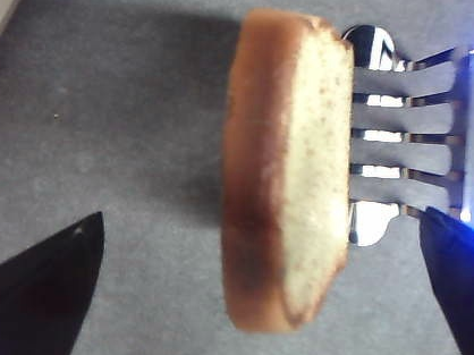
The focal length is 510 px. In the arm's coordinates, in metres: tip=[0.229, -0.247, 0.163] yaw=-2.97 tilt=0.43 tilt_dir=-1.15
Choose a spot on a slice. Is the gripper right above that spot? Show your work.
Slice: at (282, 174)
Spot straight below the gripper: (297, 194)
Offset right in the image ≈ 0.002 m
Offset up in the image ≈ 0.016 m
Image right, in the arm's axes = (cos(yaw), sin(yaw)) = (cos(-2.97), sin(-2.97)) = (-0.985, -0.171)
Image up, in the arm's axes = (-sin(yaw), cos(yaw)) = (0.171, -0.985)
Move = offset right * image right + offset up * image up = 0.002 * (-0.985, -0.171) + 0.016 * (0.171, -0.985) = (0.001, -0.016) m
New position = tip + move = (0.229, -0.247) + (0.001, -0.016) = (0.230, -0.263) m
Distance to move = sqrt(0.001^2 + (-0.016)^2) = 0.016 m
Lined up (within 0.02 m)? 0.016 < 0.02, so yes
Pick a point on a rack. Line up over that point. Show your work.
Rack: at (413, 135)
Spot straight below the gripper: (297, 194)
Offset right in the image ≈ 0.061 m
Offset up in the image ≈ 0.031 m
Image right, in the arm's axes = (cos(yaw), sin(yaw)) = (cos(-2.97), sin(-2.97)) = (-0.985, -0.171)
Image up, in the arm's axes = (-sin(yaw), cos(yaw)) = (0.171, -0.985)
Move = offset right * image right + offset up * image up = 0.061 * (-0.985, -0.171) + 0.031 * (0.171, -0.985) = (-0.055, -0.041) m
New position = tip + move = (0.229, -0.247) + (-0.055, -0.041) = (0.174, -0.288) m
Distance to move = sqrt((-0.055)^2 + (-0.041)^2) = 0.069 m
Lined up before the move (within 0.02 m)? 0.069 >= 0.02, so no
